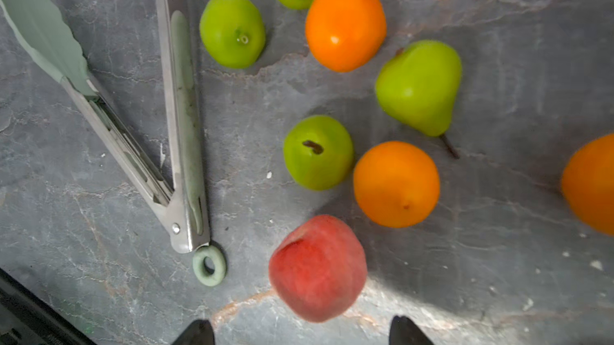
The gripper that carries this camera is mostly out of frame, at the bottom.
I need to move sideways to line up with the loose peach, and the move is 0.6 centimeters to the right.
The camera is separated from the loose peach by 10.6 centimeters.
